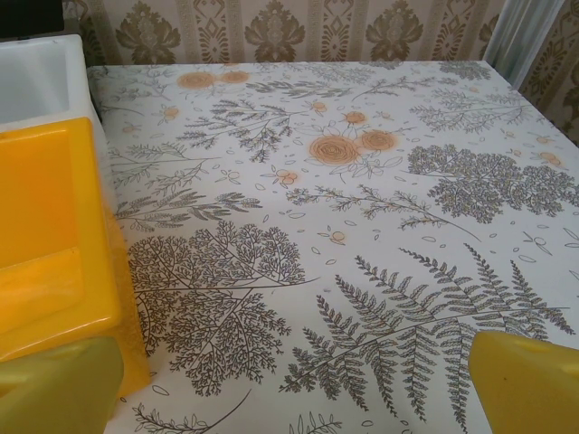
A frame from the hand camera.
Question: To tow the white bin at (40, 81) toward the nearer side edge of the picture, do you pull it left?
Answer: yes

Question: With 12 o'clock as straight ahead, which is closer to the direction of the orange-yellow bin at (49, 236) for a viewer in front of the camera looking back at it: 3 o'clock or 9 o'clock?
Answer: 3 o'clock

